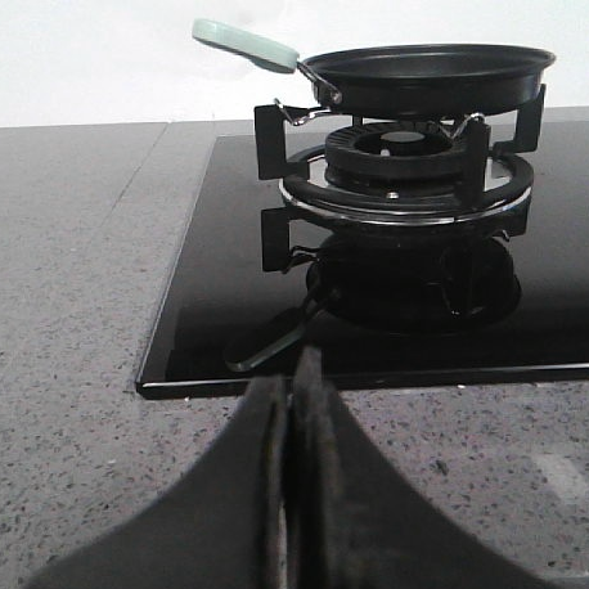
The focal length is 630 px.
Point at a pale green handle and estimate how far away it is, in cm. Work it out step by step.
Location: (246, 43)
Endpoints: (193, 24), (298, 66)
Apparent size = √((298 − 193)² + (66 − 24)²) = 113 px
True size ≈ 6.5 cm
Depth = focal length × true size / apparent size = 630 × 6.5 / 113 = 36.2 cm
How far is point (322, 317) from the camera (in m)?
0.293
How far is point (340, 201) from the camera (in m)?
0.397
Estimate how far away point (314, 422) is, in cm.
9.9
